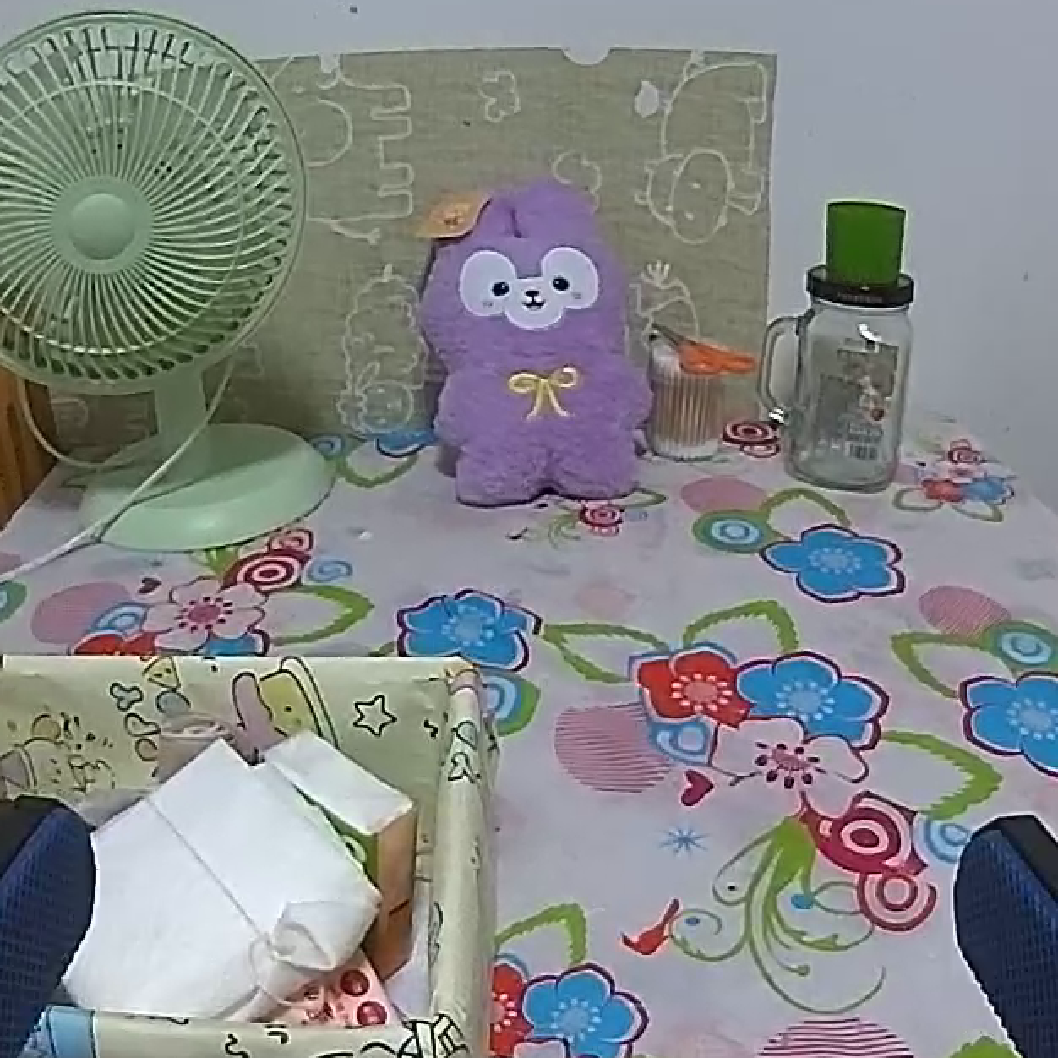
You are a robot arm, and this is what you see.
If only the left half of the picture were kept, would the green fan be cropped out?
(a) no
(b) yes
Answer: a
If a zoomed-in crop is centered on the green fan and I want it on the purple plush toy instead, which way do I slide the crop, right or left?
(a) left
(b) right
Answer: b
